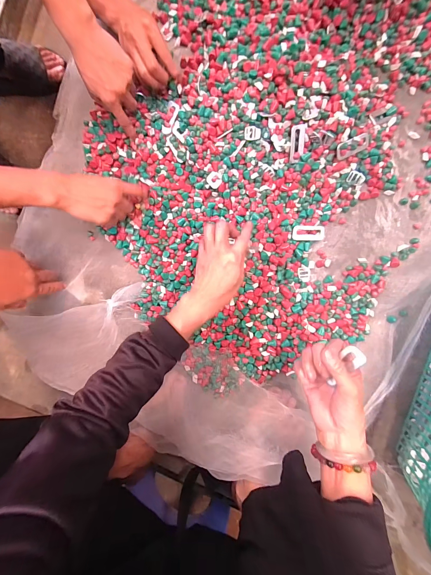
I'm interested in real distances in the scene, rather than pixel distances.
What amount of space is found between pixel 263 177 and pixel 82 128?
1.220 ft

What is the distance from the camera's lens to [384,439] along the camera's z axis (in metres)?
0.478

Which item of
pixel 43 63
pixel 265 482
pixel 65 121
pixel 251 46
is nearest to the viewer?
pixel 265 482

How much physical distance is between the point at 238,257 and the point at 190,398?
0.982ft

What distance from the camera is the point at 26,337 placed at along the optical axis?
0.465 metres

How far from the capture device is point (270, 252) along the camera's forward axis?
0.457m

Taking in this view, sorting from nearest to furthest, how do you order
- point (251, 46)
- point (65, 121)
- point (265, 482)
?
point (265, 482), point (251, 46), point (65, 121)

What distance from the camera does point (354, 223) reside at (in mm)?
468

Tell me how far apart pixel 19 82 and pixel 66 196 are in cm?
47.7

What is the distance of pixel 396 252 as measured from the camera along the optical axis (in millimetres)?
462

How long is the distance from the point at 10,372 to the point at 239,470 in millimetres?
505

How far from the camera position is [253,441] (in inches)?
16.73

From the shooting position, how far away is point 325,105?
0.415 m

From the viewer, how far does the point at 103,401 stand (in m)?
0.284

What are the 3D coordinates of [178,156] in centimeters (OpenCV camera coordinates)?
(-7.2, -25.2, 47.6)

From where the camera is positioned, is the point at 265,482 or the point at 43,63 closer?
the point at 265,482

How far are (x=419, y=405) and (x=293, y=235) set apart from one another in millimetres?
388

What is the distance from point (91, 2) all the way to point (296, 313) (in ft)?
2.081

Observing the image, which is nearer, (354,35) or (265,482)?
(265,482)

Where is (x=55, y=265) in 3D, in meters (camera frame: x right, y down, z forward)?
(-0.318, -0.043, 0.492)

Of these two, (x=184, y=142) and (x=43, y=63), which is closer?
(x=184, y=142)

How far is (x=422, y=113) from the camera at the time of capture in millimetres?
443

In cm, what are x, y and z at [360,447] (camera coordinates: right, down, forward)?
(17.2, 18.9, 29.3)
